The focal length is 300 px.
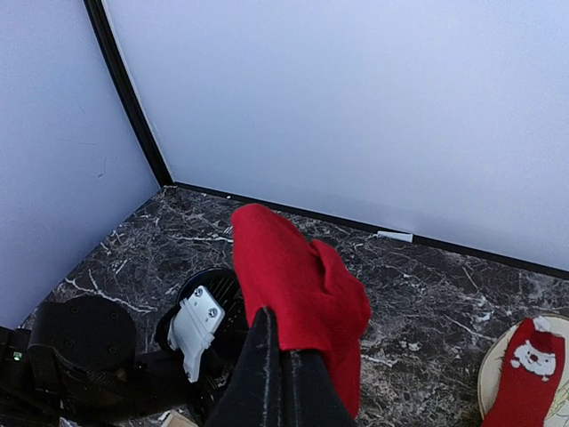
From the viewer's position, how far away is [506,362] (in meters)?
0.246

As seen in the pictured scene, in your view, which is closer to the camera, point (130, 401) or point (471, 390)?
point (130, 401)

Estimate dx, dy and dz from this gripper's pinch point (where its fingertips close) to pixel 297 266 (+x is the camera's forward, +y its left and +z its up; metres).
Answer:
(0.020, -0.006, 0.013)

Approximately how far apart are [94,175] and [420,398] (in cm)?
75.5

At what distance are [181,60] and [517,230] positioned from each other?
64.4 centimetres

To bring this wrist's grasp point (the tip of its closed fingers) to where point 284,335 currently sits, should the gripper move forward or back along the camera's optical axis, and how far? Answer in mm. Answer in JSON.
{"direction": "back", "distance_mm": 16}

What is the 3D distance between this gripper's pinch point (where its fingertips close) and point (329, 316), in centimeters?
1.5

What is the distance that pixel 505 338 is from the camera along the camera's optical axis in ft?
0.872

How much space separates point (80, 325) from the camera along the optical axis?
5.98 inches

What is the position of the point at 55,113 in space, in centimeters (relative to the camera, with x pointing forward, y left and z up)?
(51.6, 47.6, 21.8)

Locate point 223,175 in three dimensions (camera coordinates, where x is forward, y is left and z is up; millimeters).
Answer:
(660, 114, 85)

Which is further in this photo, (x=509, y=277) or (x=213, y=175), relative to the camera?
(x=213, y=175)

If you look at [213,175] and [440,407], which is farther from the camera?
[213,175]

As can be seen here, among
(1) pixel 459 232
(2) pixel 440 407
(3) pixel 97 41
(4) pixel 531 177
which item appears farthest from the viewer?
(3) pixel 97 41

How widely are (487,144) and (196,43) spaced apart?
482 millimetres

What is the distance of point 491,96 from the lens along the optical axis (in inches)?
11.13

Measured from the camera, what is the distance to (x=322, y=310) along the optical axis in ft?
0.278

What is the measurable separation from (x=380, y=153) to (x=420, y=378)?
30.9 cm

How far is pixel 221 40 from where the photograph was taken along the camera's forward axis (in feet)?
1.433

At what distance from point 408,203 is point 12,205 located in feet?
2.491

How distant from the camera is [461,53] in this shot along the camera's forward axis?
0.897 feet

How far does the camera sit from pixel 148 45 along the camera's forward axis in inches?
20.60

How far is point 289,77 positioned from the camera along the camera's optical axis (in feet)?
1.392

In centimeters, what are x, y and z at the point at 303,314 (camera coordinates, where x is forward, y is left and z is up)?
(7.6, -0.7, -2.6)

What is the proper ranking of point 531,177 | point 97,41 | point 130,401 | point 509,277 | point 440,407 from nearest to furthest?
point 130,401, point 440,407, point 531,177, point 509,277, point 97,41

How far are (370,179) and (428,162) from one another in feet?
0.330

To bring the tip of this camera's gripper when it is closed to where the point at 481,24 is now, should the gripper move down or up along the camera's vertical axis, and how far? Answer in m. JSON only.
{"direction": "up", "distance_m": 0.239}
